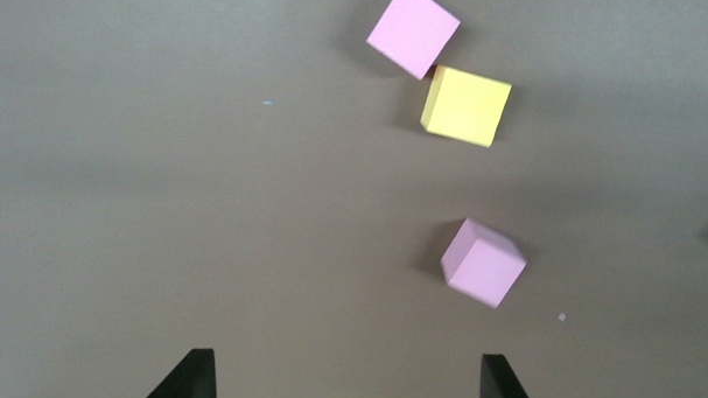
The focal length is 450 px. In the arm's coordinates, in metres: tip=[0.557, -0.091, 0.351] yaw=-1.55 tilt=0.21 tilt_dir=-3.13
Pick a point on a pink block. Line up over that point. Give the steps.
Pink block: at (415, 27)
Spot straight below the gripper: (367, 167)
Error right in the picture ≈ 0.047 m
Error up in the picture ≈ 0.140 m
Picture right, in the arm's axes = (cos(yaw), sin(yaw)) = (cos(-1.55), sin(-1.55)) = (0.021, -1.000)
Picture up, in the arm's axes = (-sin(yaw), cos(yaw)) = (1.000, 0.021)
Move = error right · picture right + error up · picture up = 0.047 · (0.021, -1.000) + 0.140 · (1.000, 0.021) = (0.141, -0.044) m
Goal = tip + move = (0.557, -0.091) + (0.141, -0.044) = (0.698, -0.135) m
Distance to move = √(0.141² + (-0.044)²) = 0.148 m
Lined up before moving (within 0.02 m)? 0.148 ≥ 0.02, so no
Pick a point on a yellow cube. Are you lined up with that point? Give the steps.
Yellow cube: at (464, 103)
Spot straight below the gripper: (367, 167)
Error right in the picture ≈ 0.094 m
Error up in the picture ≈ 0.073 m
Picture right, in the arm's axes = (cos(yaw), sin(yaw)) = (cos(-1.55), sin(-1.55)) = (0.021, -1.000)
Picture up, in the arm's axes = (-sin(yaw), cos(yaw)) = (1.000, 0.021)
Move = error right · picture right + error up · picture up = 0.094 · (0.021, -1.000) + 0.073 · (1.000, 0.021) = (0.075, -0.092) m
Goal = tip + move = (0.557, -0.091) + (0.075, -0.092) = (0.632, -0.183) m
Distance to move = √(0.075² + (-0.092)²) = 0.119 m
Lined up (within 0.02 m)? 0.119 ≥ 0.02, so no
